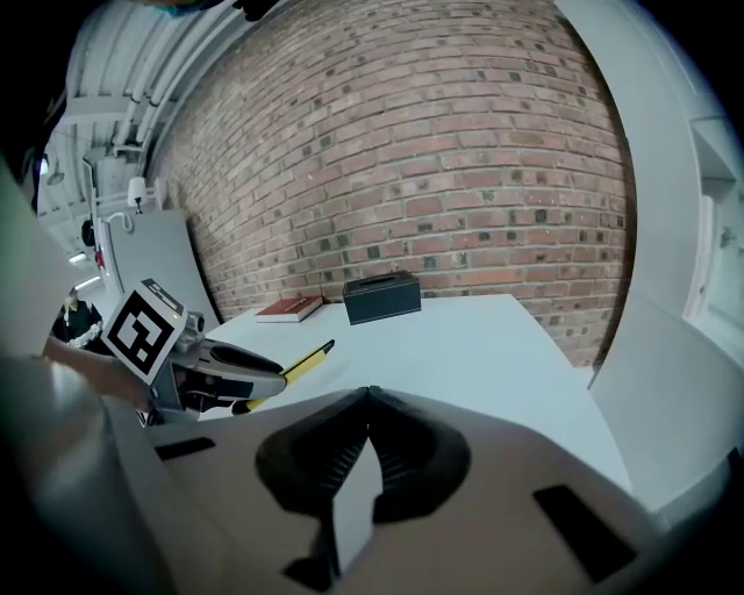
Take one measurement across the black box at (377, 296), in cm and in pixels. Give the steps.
Actual size: about 19.8 cm
Opposite edges: (345, 304), (420, 288)
Size in pixels = sqrt((420 - 345)^2 + (304 - 288)^2) = 77 px
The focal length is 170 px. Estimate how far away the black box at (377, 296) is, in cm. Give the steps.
Distance = focal length * actual size / size in pixels = 170 * 19.8 / 77 = 43.7 cm
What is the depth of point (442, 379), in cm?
24.2
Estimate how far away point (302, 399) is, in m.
0.26
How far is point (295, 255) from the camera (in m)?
0.65
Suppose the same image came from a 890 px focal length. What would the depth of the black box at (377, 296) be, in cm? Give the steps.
Distance = focal length * actual size / size in pixels = 890 * 19.8 / 77 = 228.9 cm
